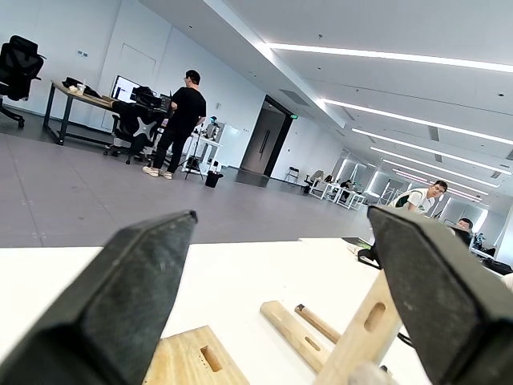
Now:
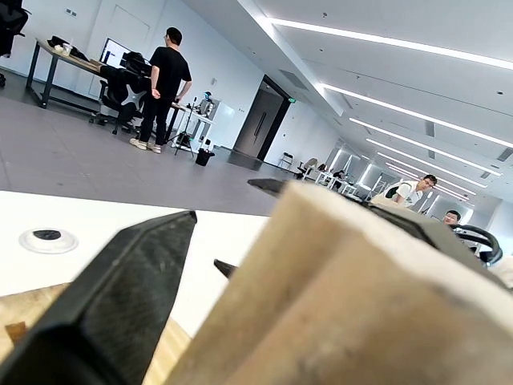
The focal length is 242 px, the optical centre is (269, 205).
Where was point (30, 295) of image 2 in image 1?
hidden
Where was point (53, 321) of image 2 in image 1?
on the gripper
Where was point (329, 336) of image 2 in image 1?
out of view
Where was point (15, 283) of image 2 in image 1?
hidden
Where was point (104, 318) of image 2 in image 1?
on the gripper
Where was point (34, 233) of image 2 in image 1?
hidden
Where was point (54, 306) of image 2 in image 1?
on the gripper
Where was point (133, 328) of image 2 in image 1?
on the gripper
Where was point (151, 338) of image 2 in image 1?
on the gripper
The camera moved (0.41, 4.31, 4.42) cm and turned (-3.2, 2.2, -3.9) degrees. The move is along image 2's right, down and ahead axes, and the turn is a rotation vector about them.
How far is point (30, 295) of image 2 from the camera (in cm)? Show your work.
In image 1: hidden, so can't triangulate
Depth by eye ~ 23.9 cm
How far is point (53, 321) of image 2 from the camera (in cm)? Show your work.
In image 1: it moves with the camera, so can't triangulate
Depth by eye ~ 4.7 cm
